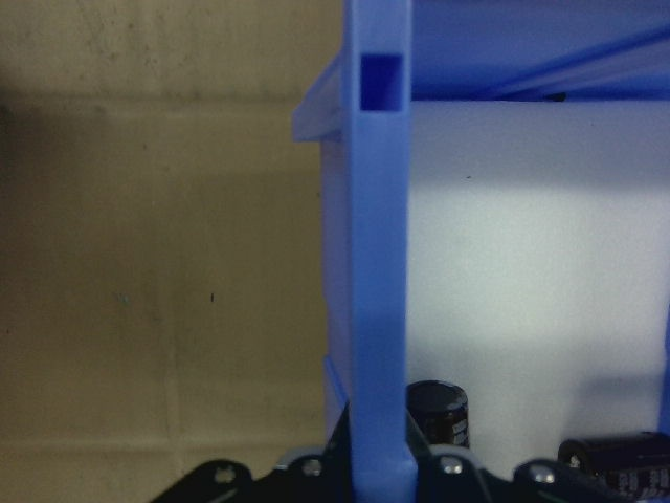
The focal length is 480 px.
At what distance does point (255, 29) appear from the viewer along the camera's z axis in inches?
11.64

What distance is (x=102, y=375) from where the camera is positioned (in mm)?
339

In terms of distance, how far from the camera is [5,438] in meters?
0.34

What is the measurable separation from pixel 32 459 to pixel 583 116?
431mm

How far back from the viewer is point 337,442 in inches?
4.95

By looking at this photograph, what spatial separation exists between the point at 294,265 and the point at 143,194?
108 millimetres

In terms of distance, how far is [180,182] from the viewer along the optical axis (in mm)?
313

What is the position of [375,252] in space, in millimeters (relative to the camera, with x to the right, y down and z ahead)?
(8, 0, 104)

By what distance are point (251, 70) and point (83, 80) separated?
10.3 centimetres

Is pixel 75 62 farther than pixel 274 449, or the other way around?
pixel 274 449

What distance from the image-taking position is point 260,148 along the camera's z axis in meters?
0.31

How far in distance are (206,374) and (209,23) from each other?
232 millimetres

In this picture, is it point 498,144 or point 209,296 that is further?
point 209,296

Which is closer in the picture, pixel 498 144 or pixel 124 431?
pixel 498 144

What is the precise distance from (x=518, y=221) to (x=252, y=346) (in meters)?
0.20

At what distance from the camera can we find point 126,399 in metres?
0.34

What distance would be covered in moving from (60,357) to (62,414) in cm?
4.4

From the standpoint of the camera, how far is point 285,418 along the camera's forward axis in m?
0.35

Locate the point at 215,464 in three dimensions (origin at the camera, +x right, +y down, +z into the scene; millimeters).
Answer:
(-28, 48, 109)

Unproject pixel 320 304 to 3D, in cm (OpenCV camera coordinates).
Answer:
(-1.3, 3.8, 33.8)

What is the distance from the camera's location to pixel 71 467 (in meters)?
0.35
